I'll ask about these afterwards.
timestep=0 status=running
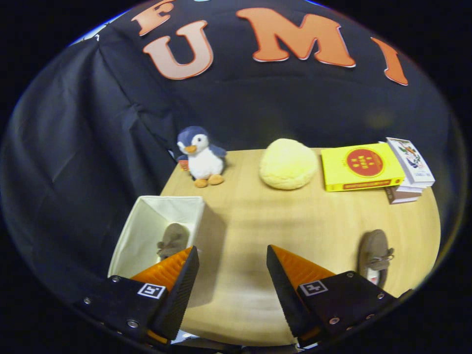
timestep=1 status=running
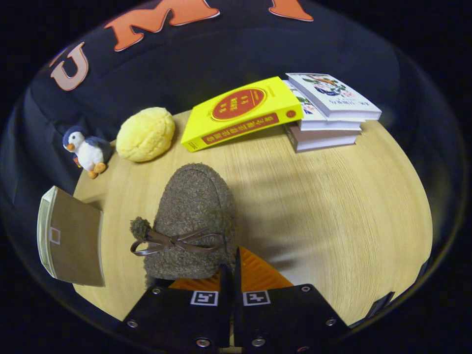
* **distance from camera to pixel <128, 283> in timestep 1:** 8.2 inches
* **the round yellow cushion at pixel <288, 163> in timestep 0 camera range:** 16.2 inches
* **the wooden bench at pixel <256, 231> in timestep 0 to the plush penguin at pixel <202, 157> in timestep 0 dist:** 12.1 inches
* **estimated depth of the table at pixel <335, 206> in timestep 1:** 8.6 inches
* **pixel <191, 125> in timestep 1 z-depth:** 14.0 inches
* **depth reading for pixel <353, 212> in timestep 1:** 8.1 inches
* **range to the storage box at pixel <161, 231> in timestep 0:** 16.3 inches
